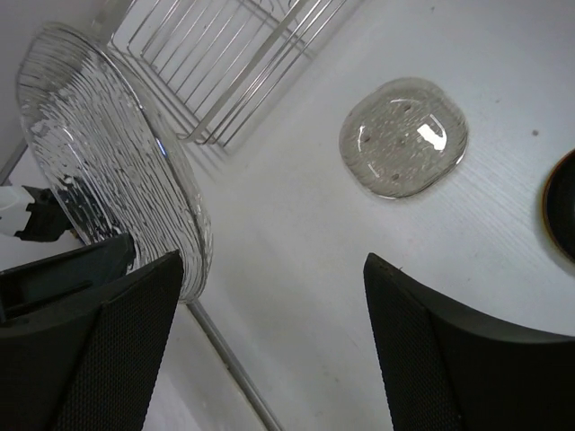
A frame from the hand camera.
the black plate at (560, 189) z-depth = 0.354 m
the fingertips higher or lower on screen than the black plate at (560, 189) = lower
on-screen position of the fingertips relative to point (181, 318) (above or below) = above
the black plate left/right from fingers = right by 0.283 m
